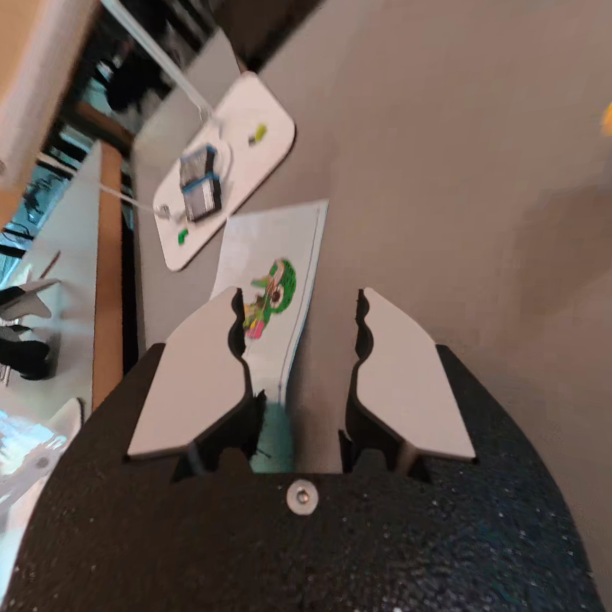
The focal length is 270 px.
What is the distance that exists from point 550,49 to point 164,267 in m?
0.40

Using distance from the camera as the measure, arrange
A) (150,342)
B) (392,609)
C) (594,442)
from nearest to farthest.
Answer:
1. (392,609)
2. (594,442)
3. (150,342)

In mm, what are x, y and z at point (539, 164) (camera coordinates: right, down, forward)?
(130, -79, 156)

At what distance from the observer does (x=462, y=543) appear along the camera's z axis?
0.04 metres

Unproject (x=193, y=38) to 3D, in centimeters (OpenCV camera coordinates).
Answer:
(-58.8, -138.8, 141.0)

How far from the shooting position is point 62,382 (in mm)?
345

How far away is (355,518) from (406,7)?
347mm

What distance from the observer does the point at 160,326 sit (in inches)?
13.07

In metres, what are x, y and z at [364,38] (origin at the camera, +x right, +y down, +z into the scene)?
(0.052, -0.240, 0.248)

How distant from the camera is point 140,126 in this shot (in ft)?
7.17

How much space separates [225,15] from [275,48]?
0.235 ft

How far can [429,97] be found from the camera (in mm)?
201

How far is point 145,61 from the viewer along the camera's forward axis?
4.735 ft

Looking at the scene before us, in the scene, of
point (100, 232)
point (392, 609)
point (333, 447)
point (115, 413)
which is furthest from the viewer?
point (100, 232)

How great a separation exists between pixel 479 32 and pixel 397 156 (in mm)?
93

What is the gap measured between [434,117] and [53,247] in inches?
25.89

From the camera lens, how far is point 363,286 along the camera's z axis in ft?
0.65

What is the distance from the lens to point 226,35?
37.4cm

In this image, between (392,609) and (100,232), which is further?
(100,232)

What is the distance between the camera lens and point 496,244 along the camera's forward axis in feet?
0.52

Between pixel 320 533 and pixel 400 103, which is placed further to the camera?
pixel 400 103

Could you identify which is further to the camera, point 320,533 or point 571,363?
point 571,363

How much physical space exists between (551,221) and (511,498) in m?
0.15
